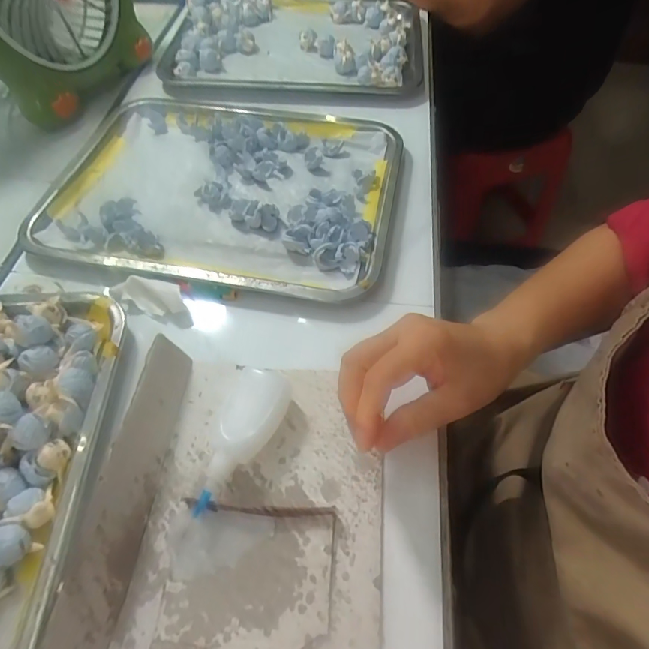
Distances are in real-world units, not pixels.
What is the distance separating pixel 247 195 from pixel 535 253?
705 mm

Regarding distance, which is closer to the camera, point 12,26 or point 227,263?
point 227,263

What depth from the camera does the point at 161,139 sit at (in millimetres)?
546

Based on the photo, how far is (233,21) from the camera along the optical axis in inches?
24.83

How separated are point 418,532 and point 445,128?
1.028 m

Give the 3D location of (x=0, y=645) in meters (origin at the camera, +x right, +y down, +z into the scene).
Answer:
(-0.187, 0.185, 0.270)

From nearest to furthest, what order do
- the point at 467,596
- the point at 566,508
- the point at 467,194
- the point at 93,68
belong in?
the point at 566,508 → the point at 467,596 → the point at 93,68 → the point at 467,194

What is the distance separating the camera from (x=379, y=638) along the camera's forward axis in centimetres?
26.7

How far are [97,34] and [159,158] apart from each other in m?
0.207

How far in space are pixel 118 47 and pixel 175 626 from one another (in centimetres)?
66.4

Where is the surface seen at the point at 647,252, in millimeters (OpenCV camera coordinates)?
(228, -51, 307)

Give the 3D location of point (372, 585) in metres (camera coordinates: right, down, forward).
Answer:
(0.030, 0.161, 0.282)

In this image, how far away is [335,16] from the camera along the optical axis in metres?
0.675

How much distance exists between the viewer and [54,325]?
364 mm

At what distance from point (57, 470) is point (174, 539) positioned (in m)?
0.097

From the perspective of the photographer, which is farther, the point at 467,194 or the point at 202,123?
the point at 467,194

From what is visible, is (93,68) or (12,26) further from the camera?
(93,68)

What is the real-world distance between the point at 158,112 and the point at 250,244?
10.15 inches

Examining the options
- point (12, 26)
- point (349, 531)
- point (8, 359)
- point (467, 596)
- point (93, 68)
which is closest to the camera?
point (349, 531)

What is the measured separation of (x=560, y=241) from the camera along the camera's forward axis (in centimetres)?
177.6

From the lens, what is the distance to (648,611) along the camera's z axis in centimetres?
20.1

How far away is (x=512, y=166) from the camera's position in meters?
0.966

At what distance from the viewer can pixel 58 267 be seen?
1.390 feet
